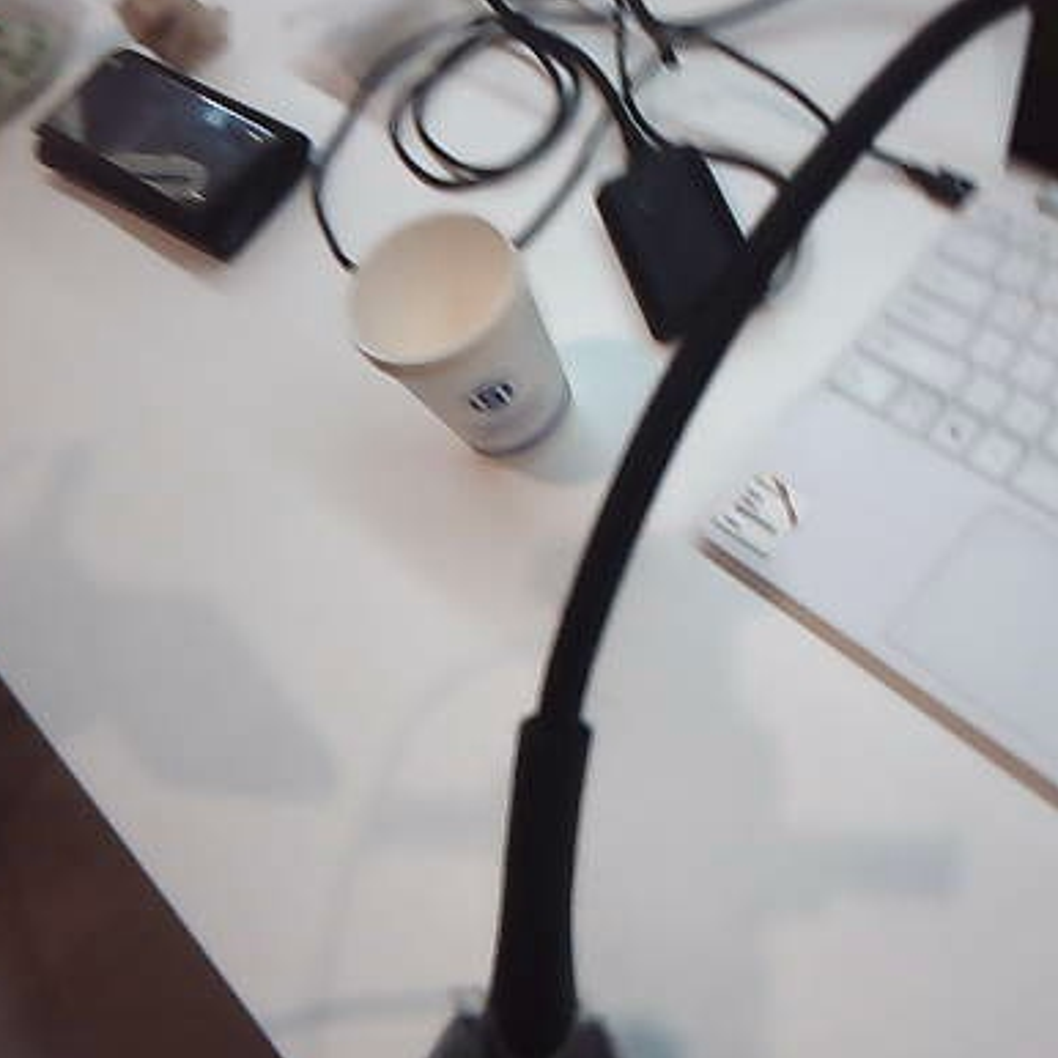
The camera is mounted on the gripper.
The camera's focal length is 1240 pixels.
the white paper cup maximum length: 0.102 m
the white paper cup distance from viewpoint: 0.501 m
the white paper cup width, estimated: 0.064 m
